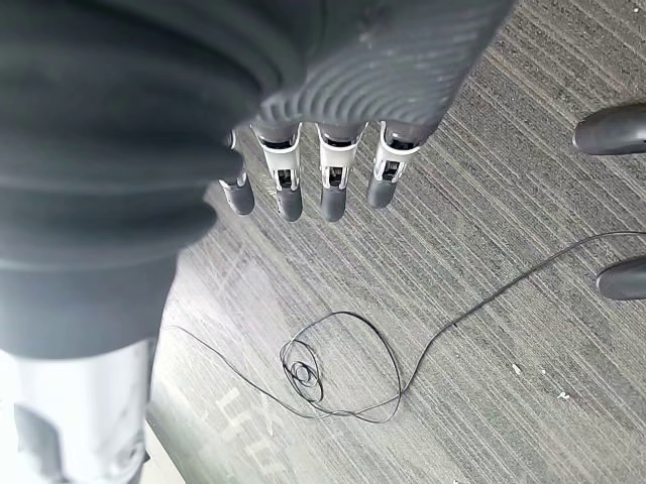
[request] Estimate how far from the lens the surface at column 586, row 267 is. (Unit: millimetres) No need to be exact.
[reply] Roughly 577 mm from the viewpoint.
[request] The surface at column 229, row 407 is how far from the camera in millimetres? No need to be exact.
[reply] I'd say 1596 mm.
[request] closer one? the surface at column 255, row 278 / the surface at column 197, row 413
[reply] The surface at column 255, row 278 is nearer.
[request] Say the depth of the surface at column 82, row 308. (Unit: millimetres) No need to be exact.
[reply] Looks like 51 mm.
